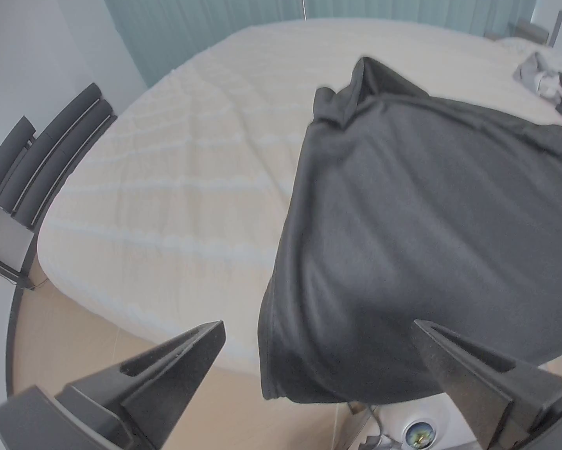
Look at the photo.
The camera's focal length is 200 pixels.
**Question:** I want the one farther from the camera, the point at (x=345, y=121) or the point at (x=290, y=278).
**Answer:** The point at (x=345, y=121).

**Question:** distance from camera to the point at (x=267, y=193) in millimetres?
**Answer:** 197mm.

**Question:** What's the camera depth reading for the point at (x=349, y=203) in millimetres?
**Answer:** 164mm.

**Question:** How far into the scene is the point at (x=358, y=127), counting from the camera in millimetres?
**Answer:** 209mm.

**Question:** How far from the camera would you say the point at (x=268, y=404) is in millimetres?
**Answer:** 120mm.

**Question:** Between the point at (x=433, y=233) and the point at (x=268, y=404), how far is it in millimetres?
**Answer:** 184mm.

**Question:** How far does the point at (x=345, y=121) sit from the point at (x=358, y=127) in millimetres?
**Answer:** 19mm.

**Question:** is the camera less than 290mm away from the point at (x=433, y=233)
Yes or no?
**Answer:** Yes.

